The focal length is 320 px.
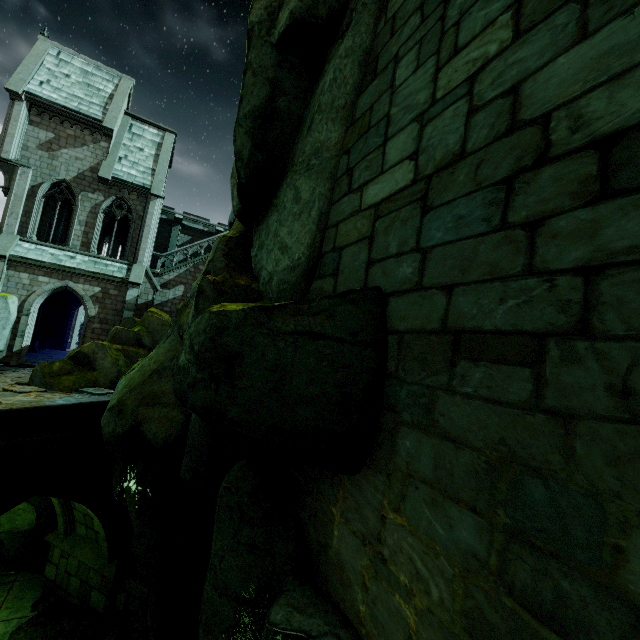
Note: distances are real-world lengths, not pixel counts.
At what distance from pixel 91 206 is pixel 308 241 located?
22262 millimetres

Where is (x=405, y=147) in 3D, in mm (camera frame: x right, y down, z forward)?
(1063, -2145, 3979)

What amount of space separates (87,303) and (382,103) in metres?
22.2

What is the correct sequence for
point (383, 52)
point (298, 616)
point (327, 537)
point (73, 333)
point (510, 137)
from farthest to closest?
point (73, 333) > point (383, 52) > point (327, 537) > point (298, 616) > point (510, 137)

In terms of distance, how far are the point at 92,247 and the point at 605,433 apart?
2598 centimetres

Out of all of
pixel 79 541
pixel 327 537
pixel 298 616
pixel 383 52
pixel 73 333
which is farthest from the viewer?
pixel 73 333

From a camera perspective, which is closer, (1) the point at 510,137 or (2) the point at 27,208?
(1) the point at 510,137

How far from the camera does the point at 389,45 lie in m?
4.78

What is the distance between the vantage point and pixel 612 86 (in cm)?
212

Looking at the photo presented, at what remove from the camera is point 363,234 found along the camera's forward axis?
446cm

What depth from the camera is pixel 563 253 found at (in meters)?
2.19

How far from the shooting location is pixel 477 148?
9.84ft

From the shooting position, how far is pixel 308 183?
609cm

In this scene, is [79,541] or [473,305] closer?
[473,305]

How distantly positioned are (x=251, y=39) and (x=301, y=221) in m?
4.65

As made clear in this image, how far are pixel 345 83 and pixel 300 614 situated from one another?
25.0 ft

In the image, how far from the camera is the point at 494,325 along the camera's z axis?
253cm

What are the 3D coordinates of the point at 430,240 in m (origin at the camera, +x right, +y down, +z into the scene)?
(1.14, -0.82, 3.31)

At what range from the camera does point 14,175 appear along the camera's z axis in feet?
63.2

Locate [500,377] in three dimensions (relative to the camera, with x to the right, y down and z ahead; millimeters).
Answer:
(1364, 434, 2418)

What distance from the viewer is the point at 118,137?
2277 cm

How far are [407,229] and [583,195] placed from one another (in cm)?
171

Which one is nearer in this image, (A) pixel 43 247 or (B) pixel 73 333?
(A) pixel 43 247
